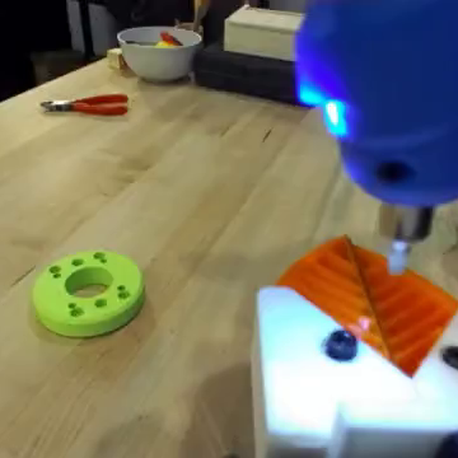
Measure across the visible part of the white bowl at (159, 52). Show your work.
Physical size: about 12.4 cm
Edge pixels: (122, 54), (194, 54)
Size in the image = 194 - 122 = 72 px
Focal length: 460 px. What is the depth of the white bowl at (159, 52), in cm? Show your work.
Distance from the camera = focal length * physical size / size in the image = 460 * 12.4 / 72 = 79.2 cm
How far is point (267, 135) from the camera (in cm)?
69.4
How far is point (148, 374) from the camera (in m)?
0.336
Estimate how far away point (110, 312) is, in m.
0.357
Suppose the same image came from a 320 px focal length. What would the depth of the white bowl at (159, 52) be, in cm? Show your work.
Distance from the camera = focal length * physical size / size in the image = 320 * 12.4 / 72 = 55.1 cm
